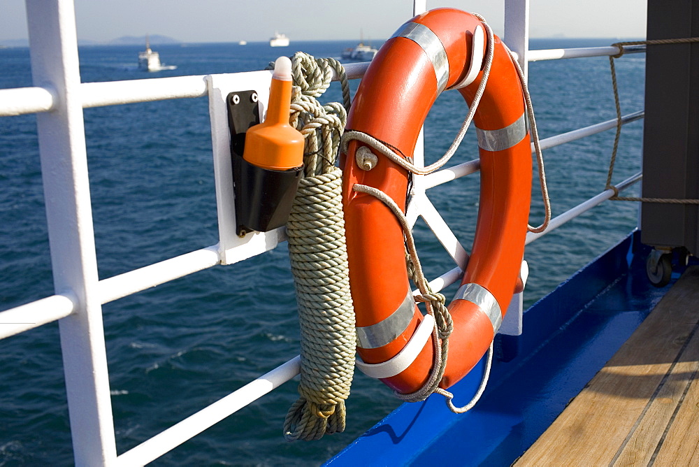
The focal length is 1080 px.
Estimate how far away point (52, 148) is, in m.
1.62
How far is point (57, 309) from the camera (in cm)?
163.2
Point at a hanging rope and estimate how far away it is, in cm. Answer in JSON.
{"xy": [320, 256], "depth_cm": 194.1}
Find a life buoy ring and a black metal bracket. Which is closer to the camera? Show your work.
Life buoy ring: at (379, 229), depth ≈ 211.4 cm
Black metal bracket: at (254, 179), depth ≈ 182.1 cm
Depths: 182.1 < 211.4
Closer: black metal bracket
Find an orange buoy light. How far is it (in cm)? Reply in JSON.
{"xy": [276, 128], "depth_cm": 179.6}
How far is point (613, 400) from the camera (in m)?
2.51
